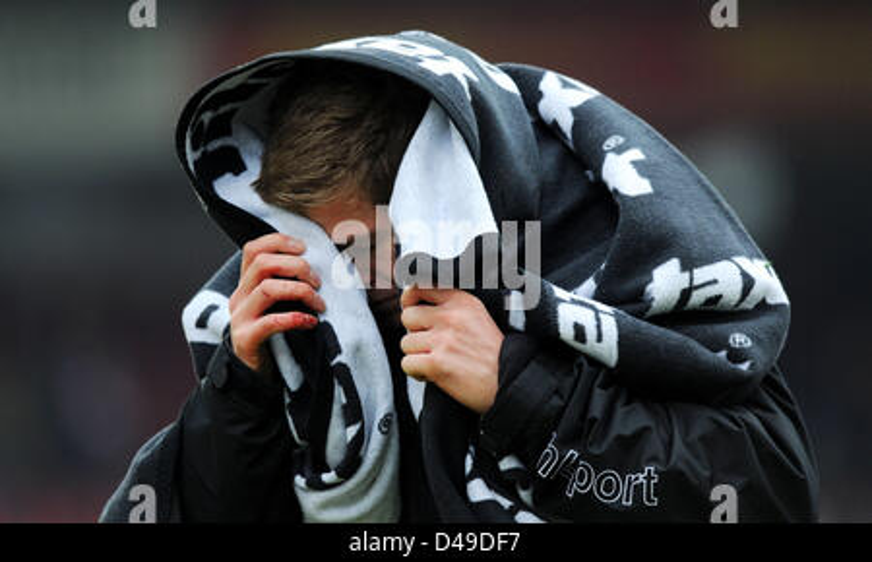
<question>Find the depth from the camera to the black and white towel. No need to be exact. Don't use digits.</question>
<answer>One hundred fifty-eight centimetres</answer>
